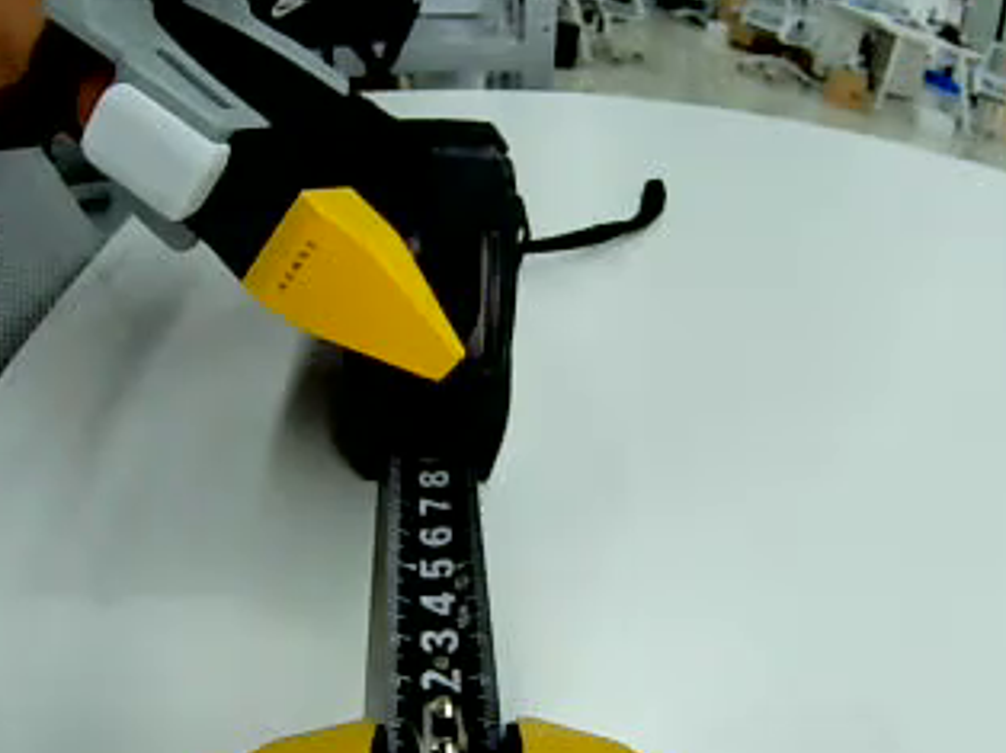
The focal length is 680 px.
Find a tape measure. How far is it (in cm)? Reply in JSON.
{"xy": [443, 732], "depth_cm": 11.7}
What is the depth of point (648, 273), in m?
0.277
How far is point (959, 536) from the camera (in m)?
0.165
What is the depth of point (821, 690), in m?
0.133
